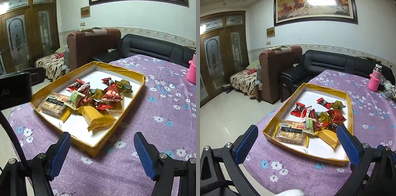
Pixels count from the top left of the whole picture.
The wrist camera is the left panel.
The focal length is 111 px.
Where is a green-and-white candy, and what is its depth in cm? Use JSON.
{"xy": [75, 99], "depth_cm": 26.2}
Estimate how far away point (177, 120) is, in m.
0.246
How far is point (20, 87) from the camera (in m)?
0.057
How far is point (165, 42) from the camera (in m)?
1.183
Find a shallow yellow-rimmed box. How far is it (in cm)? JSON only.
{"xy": [118, 122], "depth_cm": 21.0}
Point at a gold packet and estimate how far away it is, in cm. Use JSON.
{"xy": [98, 117], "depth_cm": 21.7}
